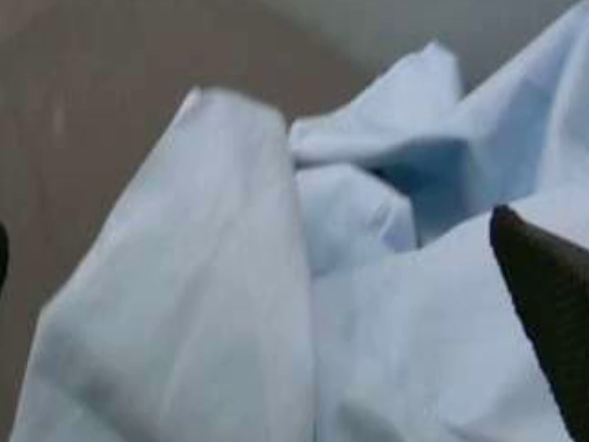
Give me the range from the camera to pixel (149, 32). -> 49.8 centimeters
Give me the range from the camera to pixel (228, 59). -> 50.9 centimeters
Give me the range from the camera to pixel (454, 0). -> 56.1 centimeters
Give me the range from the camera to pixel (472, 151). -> 31.3 centimeters
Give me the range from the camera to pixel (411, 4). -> 57.6 centimeters
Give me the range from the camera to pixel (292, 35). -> 57.1 centimeters
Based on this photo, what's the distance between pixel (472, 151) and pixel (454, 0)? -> 28.1 centimeters
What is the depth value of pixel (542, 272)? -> 11.3 centimeters
